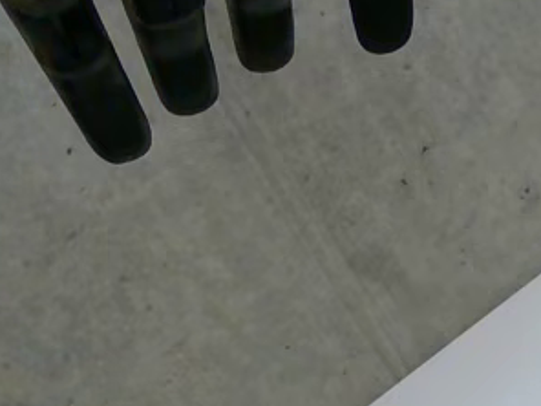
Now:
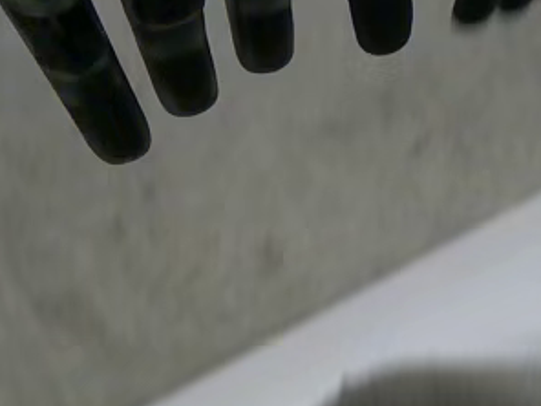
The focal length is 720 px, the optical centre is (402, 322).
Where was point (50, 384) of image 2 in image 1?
[369, 330]
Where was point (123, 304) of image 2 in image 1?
[417, 254]
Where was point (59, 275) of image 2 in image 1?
[365, 233]
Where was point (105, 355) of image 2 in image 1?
[408, 301]
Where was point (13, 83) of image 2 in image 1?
[311, 70]
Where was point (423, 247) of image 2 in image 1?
out of view
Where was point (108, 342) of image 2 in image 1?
[409, 289]
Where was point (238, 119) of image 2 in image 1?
[489, 74]
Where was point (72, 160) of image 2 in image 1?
[362, 130]
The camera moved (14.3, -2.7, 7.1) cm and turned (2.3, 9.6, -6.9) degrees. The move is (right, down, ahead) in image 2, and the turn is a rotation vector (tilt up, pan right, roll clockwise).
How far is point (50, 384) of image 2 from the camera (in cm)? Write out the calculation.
In image 1: (369, 330)
Lens distortion: small
Without the rotation = (369, 330) rotated by (-2.3, -9.6, 6.9) degrees = (244, 348)
Shift in x = 244 - 50 = 194 px
Pixels from centre = 244 - 402 = -158 px
Depth = (focal length × move right - pixels from centre × move ahead) / shift = (720 × 14.3 - (-158) × 7.1) / 194 = (10296 - (-1121.8)) / 194 = 11417.8 / 194 = 58.9 cm
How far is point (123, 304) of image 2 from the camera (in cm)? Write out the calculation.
In image 1: (417, 254)
Lens distortion: small
Without the rotation = (417, 254) rotated by (-2.3, -9.6, 6.9) degrees = (302, 278)
Shift in x = 302 - 123 = 179 px
Pixels from centre = 302 - 402 = -100 px
Depth = (focal length × move right - pixels from centre × move ahead) / shift = (720 × 14.3 - (-100) × 7.1) / 179 = (10296 - (-710)) / 179 = 11006 / 179 = 61.5 cm
